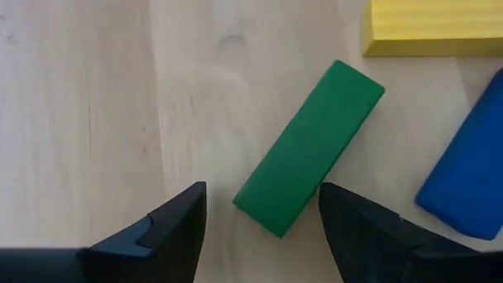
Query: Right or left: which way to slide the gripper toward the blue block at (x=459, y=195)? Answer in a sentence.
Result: Relative to the end effector, the blue block at (x=459, y=195) falls on the right.
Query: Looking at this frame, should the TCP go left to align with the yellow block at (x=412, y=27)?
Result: No.
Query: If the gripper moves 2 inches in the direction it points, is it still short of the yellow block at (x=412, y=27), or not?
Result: No.
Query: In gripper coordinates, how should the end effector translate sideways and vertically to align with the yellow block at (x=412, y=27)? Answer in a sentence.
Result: The in-plane displacement from the gripper axis to the yellow block at (x=412, y=27) amounts to 2.4 inches right and 2.6 inches up.
